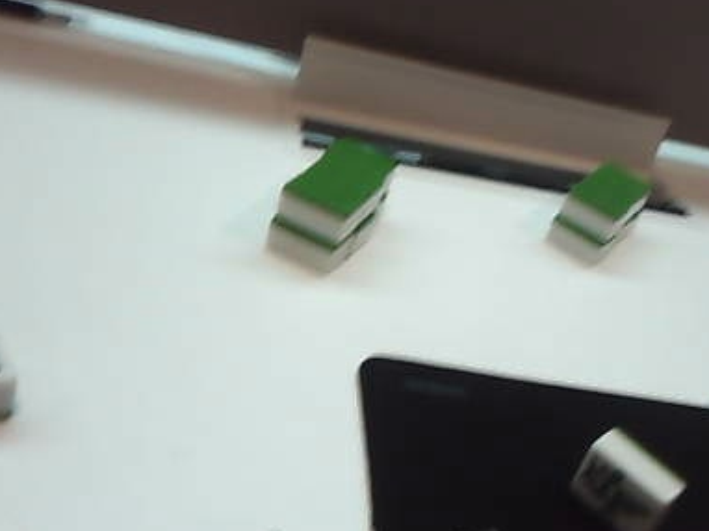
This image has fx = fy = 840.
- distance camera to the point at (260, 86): 74.1 cm
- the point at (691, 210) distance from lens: 78.1 cm
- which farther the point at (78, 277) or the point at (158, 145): the point at (158, 145)
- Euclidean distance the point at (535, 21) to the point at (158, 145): 36.4 cm
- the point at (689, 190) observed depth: 82.5 cm
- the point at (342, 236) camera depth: 51.2 cm
